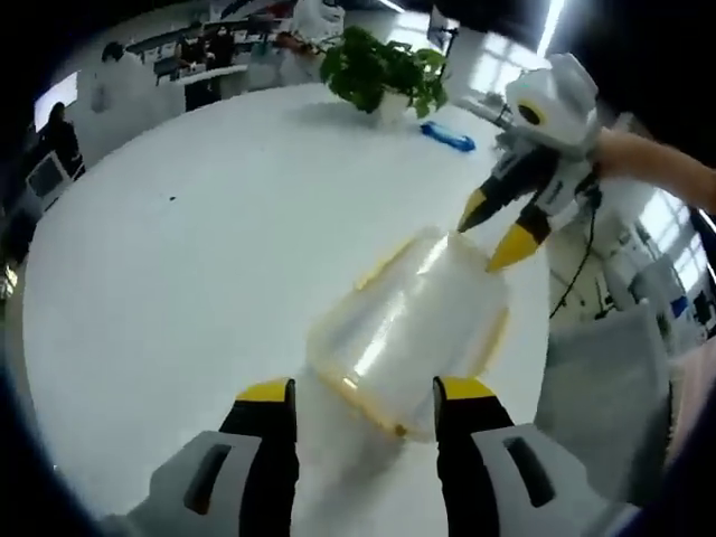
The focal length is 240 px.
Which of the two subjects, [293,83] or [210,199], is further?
[293,83]

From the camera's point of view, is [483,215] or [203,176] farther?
[203,176]

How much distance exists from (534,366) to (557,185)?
0.221 meters

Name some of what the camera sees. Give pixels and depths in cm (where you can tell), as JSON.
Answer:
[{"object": "white counter", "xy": [190, 257], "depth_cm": 22.7}, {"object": "potted plant", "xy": [375, 69], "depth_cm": 42.1}, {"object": "clear container", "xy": [412, 328]}]

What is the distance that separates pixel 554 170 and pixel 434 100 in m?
0.586

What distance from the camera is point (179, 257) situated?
0.223 metres

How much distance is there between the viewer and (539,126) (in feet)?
0.402

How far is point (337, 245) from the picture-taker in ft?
0.923

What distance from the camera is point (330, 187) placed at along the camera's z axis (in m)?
0.352

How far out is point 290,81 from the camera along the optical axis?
3.257 feet

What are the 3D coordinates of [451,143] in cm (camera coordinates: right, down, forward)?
(26.0, -37.6, 61.0)

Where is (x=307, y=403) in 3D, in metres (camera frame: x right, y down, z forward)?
(-0.048, 0.112, 0.171)

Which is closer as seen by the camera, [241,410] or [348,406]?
[241,410]

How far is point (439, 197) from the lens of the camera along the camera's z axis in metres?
0.401

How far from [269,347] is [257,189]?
0.787 ft

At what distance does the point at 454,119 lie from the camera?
3.104 feet

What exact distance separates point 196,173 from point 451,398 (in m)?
0.473

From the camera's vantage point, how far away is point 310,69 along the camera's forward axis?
0.938 meters
